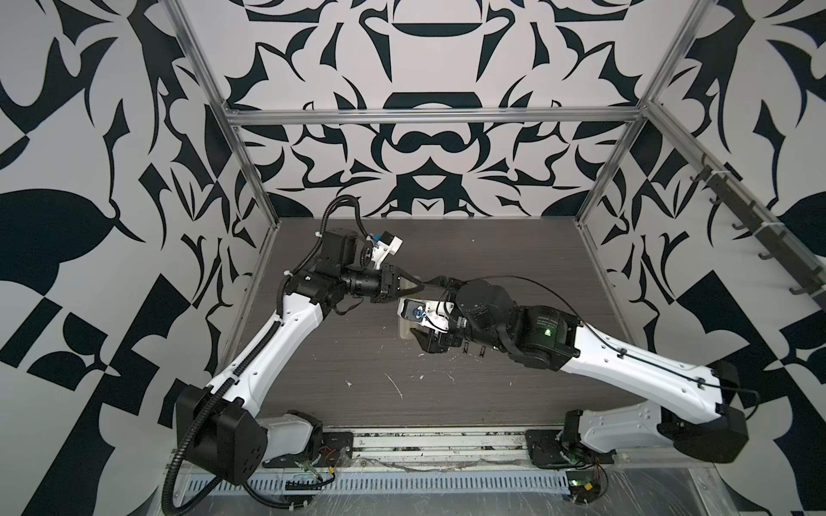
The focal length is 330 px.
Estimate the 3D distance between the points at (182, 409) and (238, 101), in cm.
85.2
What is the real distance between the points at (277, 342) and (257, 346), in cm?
2.8
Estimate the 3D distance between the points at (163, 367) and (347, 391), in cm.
41.5
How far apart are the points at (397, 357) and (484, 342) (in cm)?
44.7
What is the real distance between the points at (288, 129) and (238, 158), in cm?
19.3
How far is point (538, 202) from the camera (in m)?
1.228
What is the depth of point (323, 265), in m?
0.600
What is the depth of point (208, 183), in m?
0.909
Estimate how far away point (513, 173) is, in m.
1.135
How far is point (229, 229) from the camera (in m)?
1.005
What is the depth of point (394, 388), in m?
0.845
